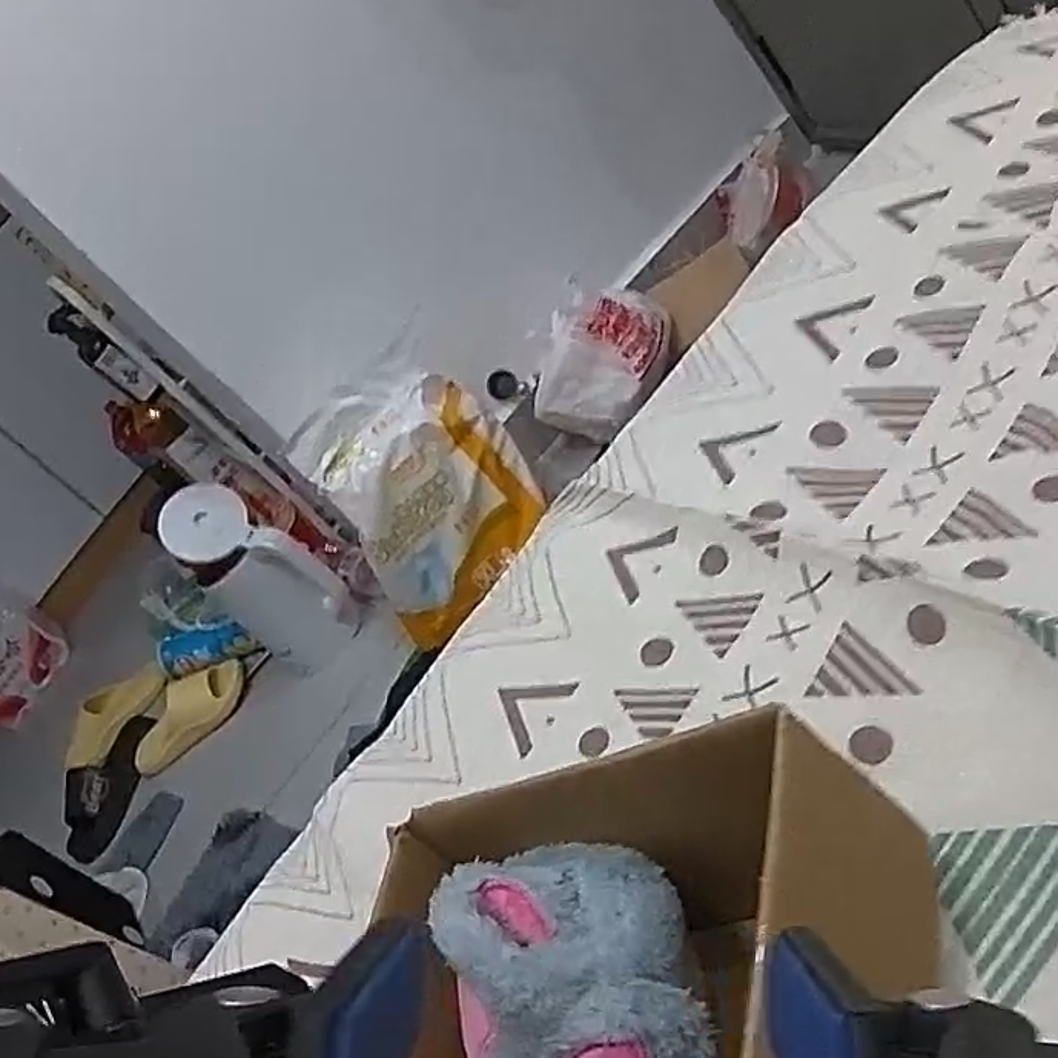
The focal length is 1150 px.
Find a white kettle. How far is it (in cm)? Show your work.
Pixel: (290, 604)
Opposite edges: (173, 495), (340, 648)
Size in pixels = √((340 − 173)² + (648 − 495)²) = 226 px
True size ≈ 30.8 cm
Distance = focal length × true size / size in pixels = 1150 × 30.8 / 226 = 156.7 cm
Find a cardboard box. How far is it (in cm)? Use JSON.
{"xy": [725, 783], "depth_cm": 31.5}
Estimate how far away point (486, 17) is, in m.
1.30
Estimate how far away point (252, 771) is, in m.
1.51
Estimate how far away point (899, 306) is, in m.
0.50
